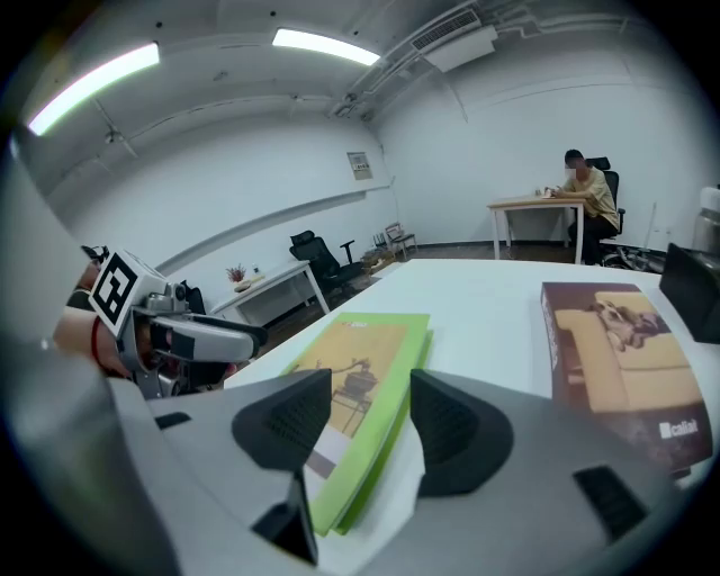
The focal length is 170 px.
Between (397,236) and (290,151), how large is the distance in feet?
7.737

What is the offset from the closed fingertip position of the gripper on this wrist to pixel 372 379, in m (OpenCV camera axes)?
(0.013, 0.043, 0.051)

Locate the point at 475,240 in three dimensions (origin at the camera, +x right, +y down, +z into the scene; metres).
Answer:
(1.906, -0.790, 2.637)

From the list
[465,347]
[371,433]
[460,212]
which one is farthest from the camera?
[460,212]

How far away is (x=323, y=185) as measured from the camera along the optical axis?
7.983 ft

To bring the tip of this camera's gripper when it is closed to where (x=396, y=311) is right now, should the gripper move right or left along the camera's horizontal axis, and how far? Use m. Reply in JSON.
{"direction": "right", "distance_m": 0.063}

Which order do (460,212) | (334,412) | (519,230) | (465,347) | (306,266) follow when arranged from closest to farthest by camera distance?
(334,412) < (465,347) < (306,266) < (519,230) < (460,212)

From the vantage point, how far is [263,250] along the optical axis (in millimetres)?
2125

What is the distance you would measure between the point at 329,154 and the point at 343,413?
10.797 feet

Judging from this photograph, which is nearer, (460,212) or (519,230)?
(519,230)

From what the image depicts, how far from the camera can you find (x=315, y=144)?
222.3 centimetres

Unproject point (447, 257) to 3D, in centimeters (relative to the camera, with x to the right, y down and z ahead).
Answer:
(132.1, -46.0, 262.2)

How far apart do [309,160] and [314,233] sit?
1232 mm

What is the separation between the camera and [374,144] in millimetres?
2897

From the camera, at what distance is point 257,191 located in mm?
1869

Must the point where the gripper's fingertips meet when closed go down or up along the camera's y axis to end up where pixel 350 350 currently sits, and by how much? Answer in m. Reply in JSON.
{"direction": "down", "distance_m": 0.031}

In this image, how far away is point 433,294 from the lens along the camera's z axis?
1.071ft

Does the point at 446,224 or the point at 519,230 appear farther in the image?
the point at 446,224

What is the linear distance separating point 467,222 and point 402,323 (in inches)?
123.34

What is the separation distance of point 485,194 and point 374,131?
258.6cm

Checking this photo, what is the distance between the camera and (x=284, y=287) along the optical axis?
2340 mm

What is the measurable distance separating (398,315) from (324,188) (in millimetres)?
2820

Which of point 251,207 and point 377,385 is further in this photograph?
point 251,207

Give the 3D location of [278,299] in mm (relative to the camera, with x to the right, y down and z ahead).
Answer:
(-1302, 219, 2306)

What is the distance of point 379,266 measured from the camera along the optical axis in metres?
2.918

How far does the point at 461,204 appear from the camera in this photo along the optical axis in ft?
8.222

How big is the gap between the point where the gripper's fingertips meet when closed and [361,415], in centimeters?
6.4
